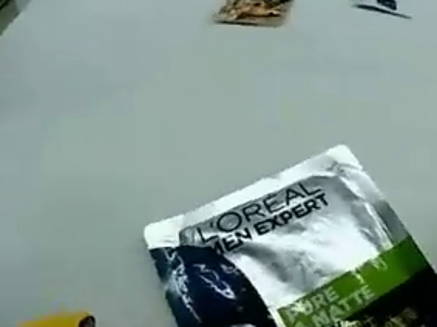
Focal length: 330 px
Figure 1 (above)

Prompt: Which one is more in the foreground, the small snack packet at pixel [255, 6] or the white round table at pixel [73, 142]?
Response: the white round table

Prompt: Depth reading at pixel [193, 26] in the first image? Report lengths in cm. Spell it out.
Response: twenty-nine centimetres

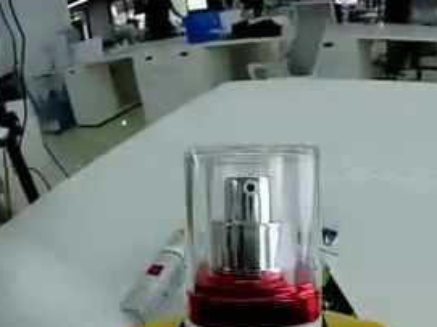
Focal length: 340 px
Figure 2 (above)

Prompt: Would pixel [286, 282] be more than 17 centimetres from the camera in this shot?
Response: no

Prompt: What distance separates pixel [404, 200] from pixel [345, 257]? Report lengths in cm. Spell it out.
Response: thirteen centimetres

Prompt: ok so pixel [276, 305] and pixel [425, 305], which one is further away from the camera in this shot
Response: pixel [425, 305]

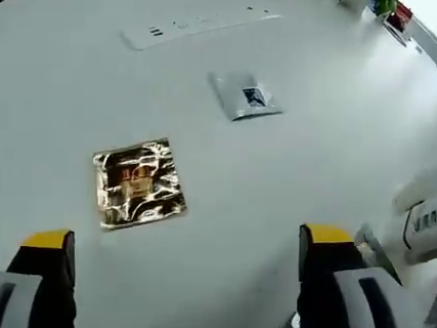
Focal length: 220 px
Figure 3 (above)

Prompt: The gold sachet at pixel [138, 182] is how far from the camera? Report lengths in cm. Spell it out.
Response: sixteen centimetres

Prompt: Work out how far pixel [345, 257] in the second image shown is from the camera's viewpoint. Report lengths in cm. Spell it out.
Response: thirty-three centimetres

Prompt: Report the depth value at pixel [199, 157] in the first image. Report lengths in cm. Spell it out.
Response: nineteen centimetres

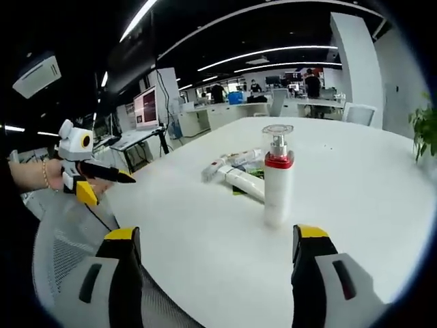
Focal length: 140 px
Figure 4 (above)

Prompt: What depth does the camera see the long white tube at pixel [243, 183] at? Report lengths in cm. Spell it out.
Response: thirty-three centimetres

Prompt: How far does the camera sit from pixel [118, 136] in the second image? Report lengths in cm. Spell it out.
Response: three hundred twenty-seven centimetres

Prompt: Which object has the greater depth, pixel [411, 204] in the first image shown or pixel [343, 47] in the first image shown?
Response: pixel [343, 47] in the first image shown

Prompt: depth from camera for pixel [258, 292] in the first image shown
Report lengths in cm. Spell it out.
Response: fourteen centimetres

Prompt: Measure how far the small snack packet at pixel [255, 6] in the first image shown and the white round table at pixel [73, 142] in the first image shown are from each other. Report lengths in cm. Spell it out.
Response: twenty-one centimetres

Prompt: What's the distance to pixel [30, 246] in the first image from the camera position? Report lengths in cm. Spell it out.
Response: seventeen centimetres

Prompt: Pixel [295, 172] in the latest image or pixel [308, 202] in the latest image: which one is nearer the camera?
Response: pixel [308, 202] in the latest image

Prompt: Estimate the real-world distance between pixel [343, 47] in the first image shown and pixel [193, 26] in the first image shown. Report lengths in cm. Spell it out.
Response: fourteen centimetres

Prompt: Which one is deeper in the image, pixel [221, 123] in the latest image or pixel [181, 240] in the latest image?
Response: pixel [221, 123] in the latest image

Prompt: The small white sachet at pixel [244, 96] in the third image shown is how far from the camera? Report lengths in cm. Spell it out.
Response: twenty-one centimetres

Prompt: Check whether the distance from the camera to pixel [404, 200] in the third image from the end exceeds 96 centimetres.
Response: no

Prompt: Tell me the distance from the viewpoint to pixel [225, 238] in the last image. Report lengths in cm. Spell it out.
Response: twenty-three centimetres

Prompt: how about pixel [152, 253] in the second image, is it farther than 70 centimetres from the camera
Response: no

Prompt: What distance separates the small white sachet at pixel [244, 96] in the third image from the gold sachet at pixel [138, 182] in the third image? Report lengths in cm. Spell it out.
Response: thirteen centimetres

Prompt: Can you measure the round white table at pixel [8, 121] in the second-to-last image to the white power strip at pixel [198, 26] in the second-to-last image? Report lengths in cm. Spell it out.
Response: twenty-eight centimetres

